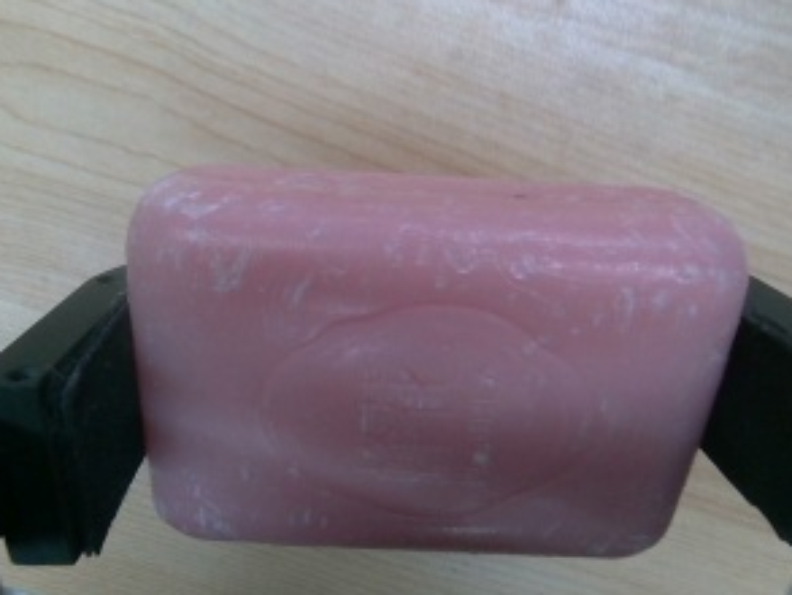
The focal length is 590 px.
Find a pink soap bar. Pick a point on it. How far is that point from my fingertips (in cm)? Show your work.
Where the fingertips would meet: pixel (426, 304), depth ≈ 11.2 cm
Pink soap bar: pixel (431, 344), depth ≈ 7.0 cm
Forward = object depth - fingertip depth = 7.0 - 11.2 = -4.2 cm
Right of the fingertips ≈ -0.3 cm
Down from the fingertips ≈ 0.2 cm
Straight-line distance = sqrt(forward^2 + right^2 + down^2) = sqrt((-4.2)^2 + (-0.3)^2 + 0.2^2) = 4.2 cm
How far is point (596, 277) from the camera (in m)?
0.067
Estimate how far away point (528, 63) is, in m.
0.116
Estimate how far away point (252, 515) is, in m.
0.081
